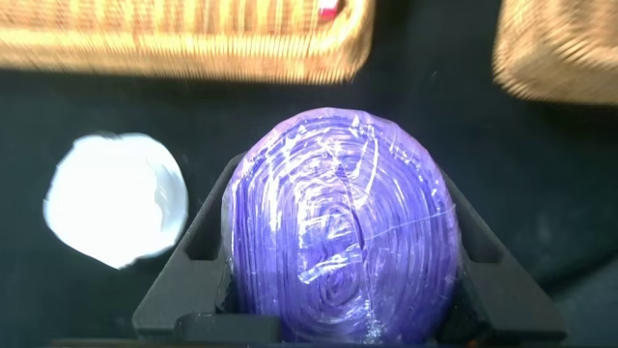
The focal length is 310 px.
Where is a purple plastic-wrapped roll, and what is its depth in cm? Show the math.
Location: (340, 231)
Edge pixels: (222, 225), (457, 225)
Apparent span = 457 - 222 = 235 px
True span ≈ 6.6 cm
Depth = focal length × true span / apparent span = 310 × 6.6 / 235 = 8.7 cm
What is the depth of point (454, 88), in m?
0.212
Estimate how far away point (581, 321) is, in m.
0.180
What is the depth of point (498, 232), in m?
0.211
